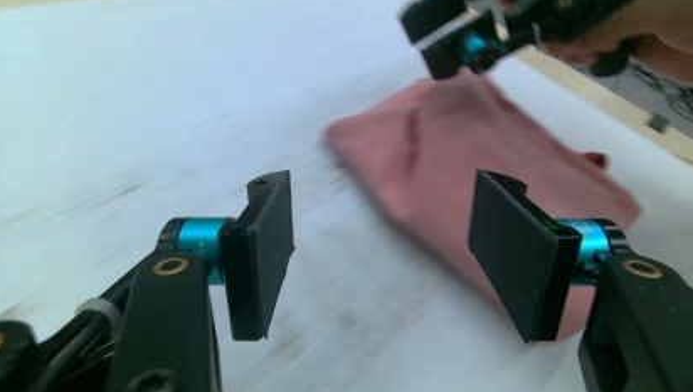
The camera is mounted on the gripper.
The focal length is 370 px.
the point at (614,118) / the pink cloth seen at (465,174) distance - 26.5 cm.
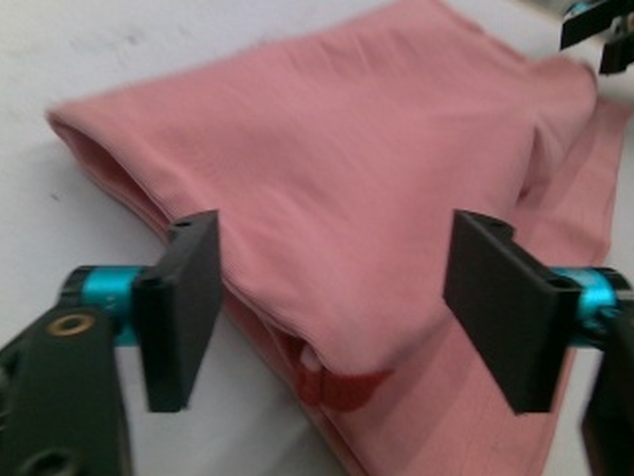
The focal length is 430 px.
the pink cloth seen at (351,169) / the point at (480,308) distance - 11.5 cm.
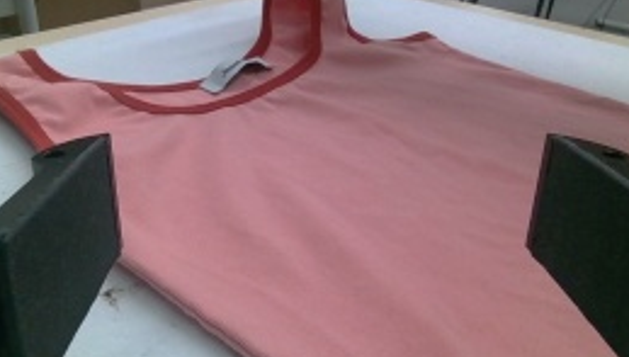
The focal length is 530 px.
the small grey label seen at (234,74) / the point at (625,278) distance - 27.9 cm.
